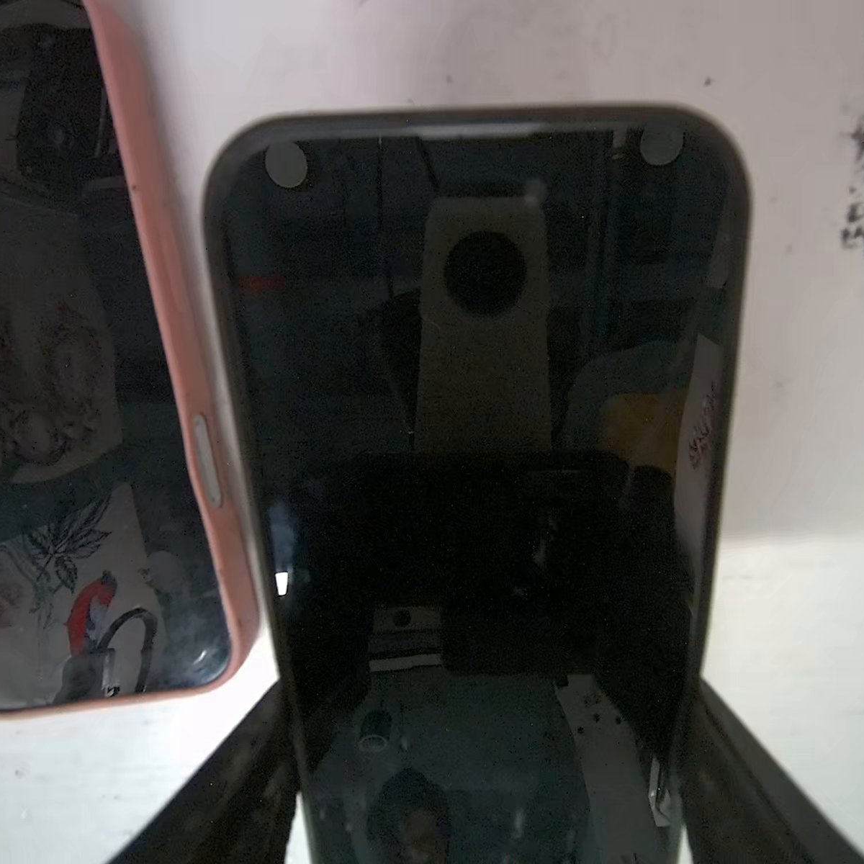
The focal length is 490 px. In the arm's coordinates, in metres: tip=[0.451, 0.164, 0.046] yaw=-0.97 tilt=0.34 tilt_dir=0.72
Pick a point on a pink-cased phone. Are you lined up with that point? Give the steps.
Pink-cased phone: pixel (25, 375)
Where the gripper would land: (490, 613)
Gap right in the image ≈ -0.103 m
Gap up in the image ≈ 0.058 m
Image right, in the arm's axes = (cos(yaw), sin(yaw)) = (cos(-0.97), sin(-0.97)) = (0.565, -0.825)
Image up, in the arm's axes = (-sin(yaw), cos(yaw)) = (0.825, 0.565)
Move = gap right × image right + gap up × image up = -0.103 × (0.565, -0.825) + 0.058 × (0.825, 0.565) = (-0.010, 0.118) m
Goal = tip + move = (0.451, 0.164) + (-0.010, 0.118) = (0.441, 0.282) m
Length of the move = √((-0.010)² + 0.118²) = 0.118 m
Lined up (within 0.02 m)? 0.118 ≥ 0.02, so no
